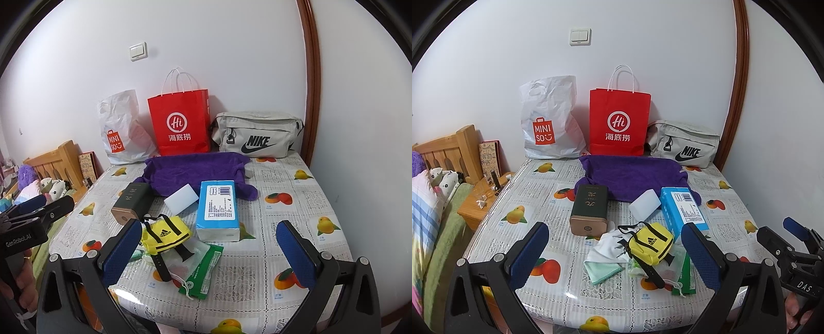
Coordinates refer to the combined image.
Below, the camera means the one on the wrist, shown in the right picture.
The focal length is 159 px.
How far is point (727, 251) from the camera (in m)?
0.32
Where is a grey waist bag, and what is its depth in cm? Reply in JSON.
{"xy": [684, 145], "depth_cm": 61.2}
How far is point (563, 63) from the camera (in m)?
0.53
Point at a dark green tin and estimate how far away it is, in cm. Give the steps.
Location: (588, 208)
Endpoints: (571, 209), (607, 212)
Size in the image = sqrt((607 - 571)**2 + (212 - 209)**2) = 36 px
Physical size ~ 7.8 cm
Distance = focal length * physical size / size in the image = 159 * 7.8 / 36 = 34.5 cm
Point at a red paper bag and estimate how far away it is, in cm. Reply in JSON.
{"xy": [619, 123], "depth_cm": 58.3}
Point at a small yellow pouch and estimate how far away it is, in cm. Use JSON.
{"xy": [650, 243], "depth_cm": 29.8}
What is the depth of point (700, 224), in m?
0.33
